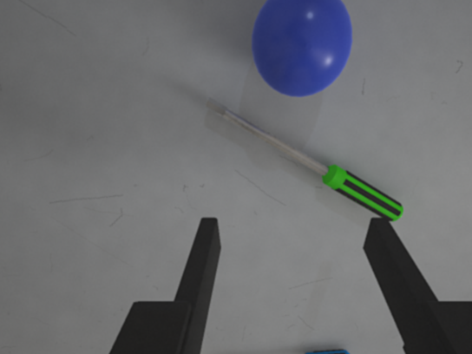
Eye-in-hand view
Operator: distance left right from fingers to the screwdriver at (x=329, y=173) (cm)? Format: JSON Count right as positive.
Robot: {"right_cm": 2.2}
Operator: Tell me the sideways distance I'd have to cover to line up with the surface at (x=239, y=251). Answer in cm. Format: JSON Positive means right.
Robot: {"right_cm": -3.2}
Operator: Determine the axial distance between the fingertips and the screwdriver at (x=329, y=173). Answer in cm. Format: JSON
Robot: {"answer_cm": 3.0}
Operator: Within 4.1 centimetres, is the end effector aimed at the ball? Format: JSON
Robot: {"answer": false}
